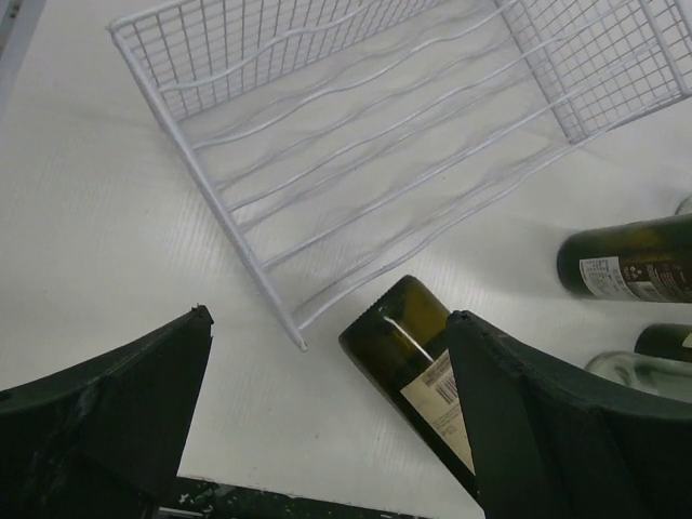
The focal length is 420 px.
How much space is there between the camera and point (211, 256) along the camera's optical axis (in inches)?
14.49

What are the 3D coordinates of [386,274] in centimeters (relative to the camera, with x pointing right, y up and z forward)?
(3.6, -0.9, 40.6)

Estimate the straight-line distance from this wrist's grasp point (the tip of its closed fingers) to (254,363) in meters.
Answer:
0.245

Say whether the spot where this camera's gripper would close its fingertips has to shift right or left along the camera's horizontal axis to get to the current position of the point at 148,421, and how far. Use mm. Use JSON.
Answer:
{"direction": "left", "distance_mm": 42}

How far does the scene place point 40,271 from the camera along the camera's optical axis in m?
0.336

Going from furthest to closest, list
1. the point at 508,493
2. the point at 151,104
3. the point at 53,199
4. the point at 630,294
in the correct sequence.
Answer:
the point at 630,294 → the point at 53,199 → the point at 151,104 → the point at 508,493

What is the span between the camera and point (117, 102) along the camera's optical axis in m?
0.356

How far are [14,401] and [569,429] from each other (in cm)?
9.4

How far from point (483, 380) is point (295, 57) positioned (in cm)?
36.5

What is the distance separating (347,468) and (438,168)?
0.299m

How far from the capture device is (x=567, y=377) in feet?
0.279

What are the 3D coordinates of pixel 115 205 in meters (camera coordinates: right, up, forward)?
(-0.196, 0.049, 0.352)

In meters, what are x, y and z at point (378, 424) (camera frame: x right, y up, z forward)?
(0.028, -0.150, 0.396)

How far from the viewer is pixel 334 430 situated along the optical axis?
0.386 metres

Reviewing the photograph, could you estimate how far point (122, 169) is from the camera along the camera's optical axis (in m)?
0.354

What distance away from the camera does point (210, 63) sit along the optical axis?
0.355m

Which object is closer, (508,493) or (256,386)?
(508,493)

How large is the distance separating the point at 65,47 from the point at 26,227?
0.504ft

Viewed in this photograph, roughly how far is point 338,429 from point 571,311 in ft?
0.904

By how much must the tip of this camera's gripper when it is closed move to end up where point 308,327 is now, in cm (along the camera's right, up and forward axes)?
(-3.0, -3.8, 23.6)

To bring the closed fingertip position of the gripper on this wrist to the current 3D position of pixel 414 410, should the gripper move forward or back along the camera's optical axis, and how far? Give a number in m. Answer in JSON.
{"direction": "forward", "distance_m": 0.137}

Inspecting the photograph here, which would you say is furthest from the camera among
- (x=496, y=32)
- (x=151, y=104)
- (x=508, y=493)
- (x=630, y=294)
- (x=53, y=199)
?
(x=496, y=32)

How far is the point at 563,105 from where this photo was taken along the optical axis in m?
0.463

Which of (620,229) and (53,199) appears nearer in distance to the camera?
(53,199)

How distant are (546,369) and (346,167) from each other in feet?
1.094

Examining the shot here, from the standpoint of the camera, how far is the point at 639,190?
482mm
